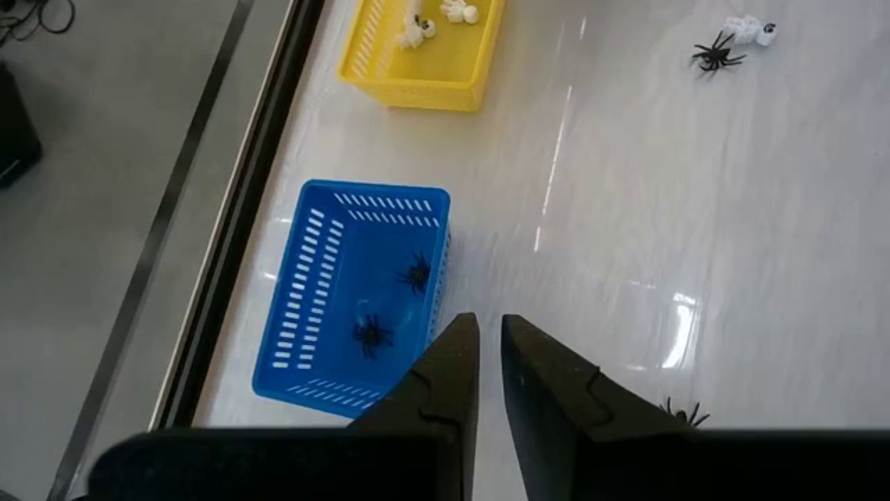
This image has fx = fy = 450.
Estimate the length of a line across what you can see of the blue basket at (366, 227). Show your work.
Real size ≈ 15.2 cm
Edge pixels: (329, 410), (385, 185)
Apparent size = √((385 − 329)² + (410 − 185)²) = 232 px
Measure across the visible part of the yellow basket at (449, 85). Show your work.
Real size ≈ 11.5 cm
Edge pixels: (346, 47), (491, 56)
Apparent size = √((491 − 346)² + (56 − 47)²) = 145 px
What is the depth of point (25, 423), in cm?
152.3
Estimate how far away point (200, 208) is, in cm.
154.2
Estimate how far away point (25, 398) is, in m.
1.550
